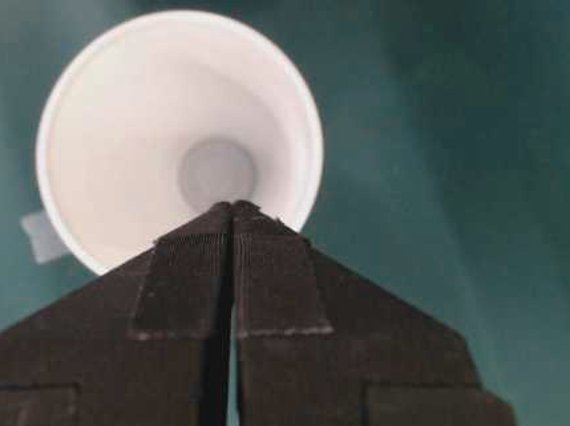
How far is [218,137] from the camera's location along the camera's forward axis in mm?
305

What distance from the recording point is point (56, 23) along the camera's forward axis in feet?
1.03

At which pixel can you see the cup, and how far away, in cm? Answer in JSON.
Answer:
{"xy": [180, 138], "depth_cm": 30.0}

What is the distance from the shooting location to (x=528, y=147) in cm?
30.3

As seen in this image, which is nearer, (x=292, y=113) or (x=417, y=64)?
(x=292, y=113)

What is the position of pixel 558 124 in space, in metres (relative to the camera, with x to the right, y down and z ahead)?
(0.094, -0.031, 0.302)

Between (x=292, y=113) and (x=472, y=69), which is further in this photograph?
(x=472, y=69)

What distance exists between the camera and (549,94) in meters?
0.30

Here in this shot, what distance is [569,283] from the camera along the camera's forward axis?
0.30 meters

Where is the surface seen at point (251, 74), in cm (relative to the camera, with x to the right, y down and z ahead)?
(-1.0, -4.1, 25.8)

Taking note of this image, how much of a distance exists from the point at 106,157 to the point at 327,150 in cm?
8.1

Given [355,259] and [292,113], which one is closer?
[292,113]

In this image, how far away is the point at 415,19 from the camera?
307mm

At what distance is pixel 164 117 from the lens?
286 mm

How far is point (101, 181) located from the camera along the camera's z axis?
262 millimetres

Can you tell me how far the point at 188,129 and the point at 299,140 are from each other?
0.06 metres

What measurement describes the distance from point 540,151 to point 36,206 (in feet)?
0.59

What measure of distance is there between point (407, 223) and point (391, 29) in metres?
0.07
